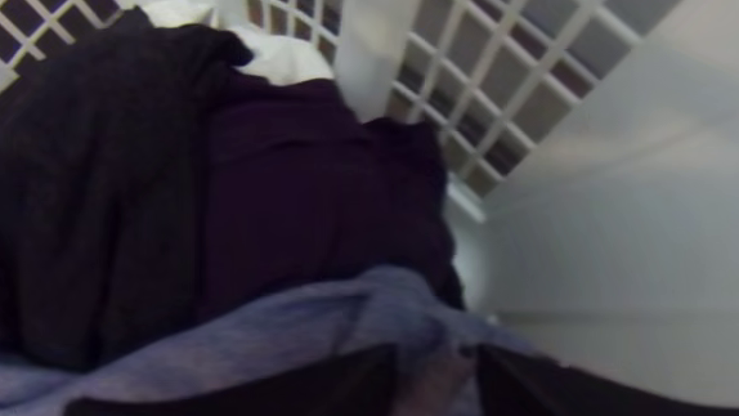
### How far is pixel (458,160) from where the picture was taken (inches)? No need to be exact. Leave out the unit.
9

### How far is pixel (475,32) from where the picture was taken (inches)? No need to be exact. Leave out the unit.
6

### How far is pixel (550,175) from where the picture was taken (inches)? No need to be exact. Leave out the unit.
7

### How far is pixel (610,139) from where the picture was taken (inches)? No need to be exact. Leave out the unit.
5

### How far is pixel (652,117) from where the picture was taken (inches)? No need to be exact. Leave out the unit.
5

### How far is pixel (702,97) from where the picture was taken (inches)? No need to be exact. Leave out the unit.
4

